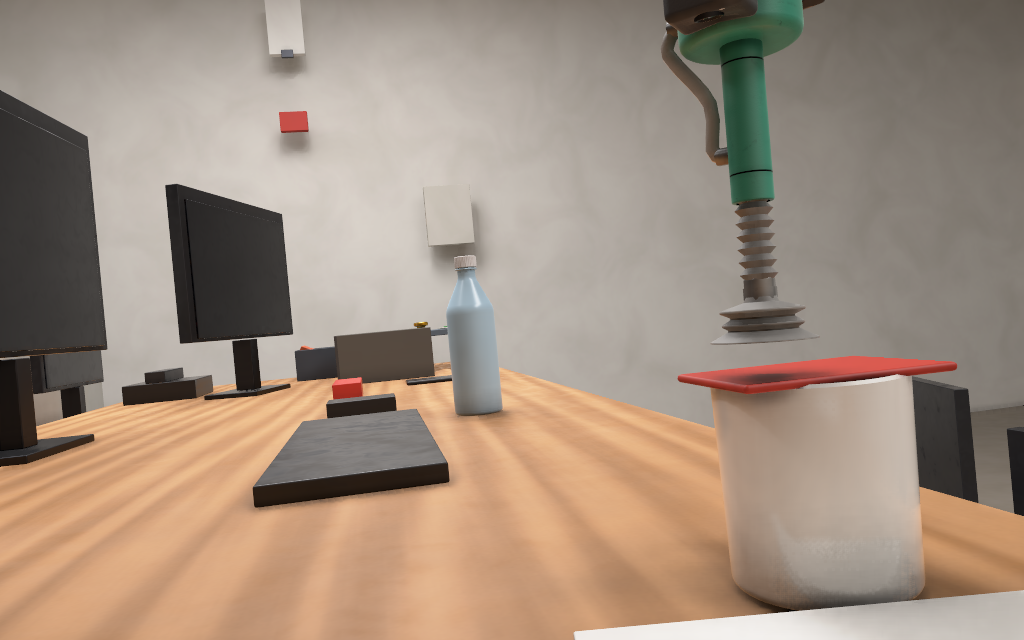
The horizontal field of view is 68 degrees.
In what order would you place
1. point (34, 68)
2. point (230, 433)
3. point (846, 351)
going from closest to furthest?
point (230, 433) → point (34, 68) → point (846, 351)

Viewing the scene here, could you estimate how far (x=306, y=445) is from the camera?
2.671ft

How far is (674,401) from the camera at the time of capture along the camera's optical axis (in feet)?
14.639

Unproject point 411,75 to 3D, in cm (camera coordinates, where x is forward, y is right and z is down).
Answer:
(420.5, -56.0, -136.2)

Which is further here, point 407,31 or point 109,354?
point 407,31

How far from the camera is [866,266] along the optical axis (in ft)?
15.442

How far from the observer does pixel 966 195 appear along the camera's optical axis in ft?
15.896

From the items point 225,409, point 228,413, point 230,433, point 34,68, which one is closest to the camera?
point 230,433

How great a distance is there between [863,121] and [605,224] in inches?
71.51

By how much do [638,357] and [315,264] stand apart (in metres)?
1.910

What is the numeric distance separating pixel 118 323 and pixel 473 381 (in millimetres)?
3465

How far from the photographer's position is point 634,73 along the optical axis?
4445mm

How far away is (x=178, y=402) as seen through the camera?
1897 mm

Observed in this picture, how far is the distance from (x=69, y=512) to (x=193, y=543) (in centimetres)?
22.3

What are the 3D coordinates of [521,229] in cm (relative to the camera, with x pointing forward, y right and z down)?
(430.7, 5.4, -51.7)

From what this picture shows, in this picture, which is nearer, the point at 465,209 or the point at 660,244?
the point at 465,209

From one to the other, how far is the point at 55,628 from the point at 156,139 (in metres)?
4.082

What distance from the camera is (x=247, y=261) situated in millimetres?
1985

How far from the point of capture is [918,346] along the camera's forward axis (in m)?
4.766

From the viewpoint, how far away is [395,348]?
6.474 ft

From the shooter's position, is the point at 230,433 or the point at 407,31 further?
the point at 407,31

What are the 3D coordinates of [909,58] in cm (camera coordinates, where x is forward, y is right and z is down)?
(478.3, 252.0, -165.8)

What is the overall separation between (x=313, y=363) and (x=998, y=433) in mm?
3763
